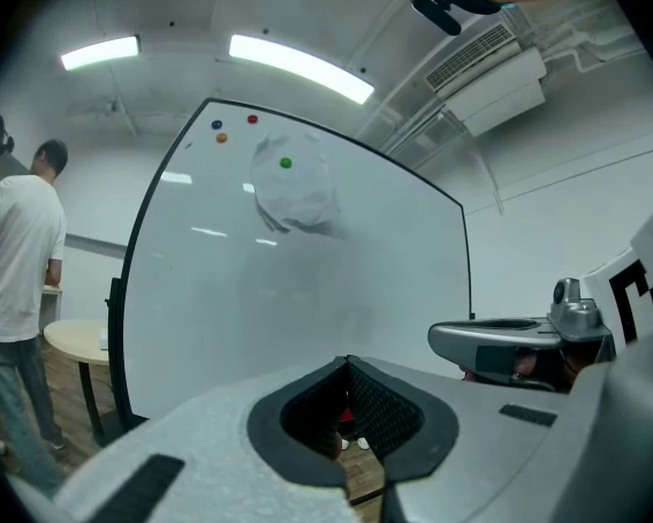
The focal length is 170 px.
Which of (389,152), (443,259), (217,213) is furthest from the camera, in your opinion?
(389,152)

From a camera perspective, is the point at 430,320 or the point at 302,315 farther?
the point at 430,320

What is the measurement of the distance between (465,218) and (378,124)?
161.3 centimetres

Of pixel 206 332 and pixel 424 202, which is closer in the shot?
pixel 206 332

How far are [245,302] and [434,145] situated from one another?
2.911 m

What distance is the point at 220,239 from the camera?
0.367m

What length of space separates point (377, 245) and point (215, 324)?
47.9cm

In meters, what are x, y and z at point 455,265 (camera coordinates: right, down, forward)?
(0.596, 0.013, 0.684)

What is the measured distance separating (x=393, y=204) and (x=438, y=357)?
622 millimetres

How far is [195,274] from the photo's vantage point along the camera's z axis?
1.096 feet

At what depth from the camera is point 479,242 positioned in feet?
4.467

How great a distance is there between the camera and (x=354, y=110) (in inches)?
68.05

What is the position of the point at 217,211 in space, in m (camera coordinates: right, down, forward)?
(-0.260, -0.120, 0.374)

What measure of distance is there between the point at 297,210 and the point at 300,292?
0.674ft

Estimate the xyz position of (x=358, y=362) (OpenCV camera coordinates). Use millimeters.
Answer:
(19, 62, 96)

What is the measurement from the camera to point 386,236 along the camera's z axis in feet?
1.789

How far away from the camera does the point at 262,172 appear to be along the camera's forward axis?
0.426 metres

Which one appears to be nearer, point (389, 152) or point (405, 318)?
point (405, 318)

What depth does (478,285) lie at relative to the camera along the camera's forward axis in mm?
1300

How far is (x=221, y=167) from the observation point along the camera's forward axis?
15.44 inches

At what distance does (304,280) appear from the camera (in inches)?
16.64

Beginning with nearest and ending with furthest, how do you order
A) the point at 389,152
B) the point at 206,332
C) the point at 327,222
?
the point at 206,332 < the point at 327,222 < the point at 389,152

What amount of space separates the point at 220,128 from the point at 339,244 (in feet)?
1.629
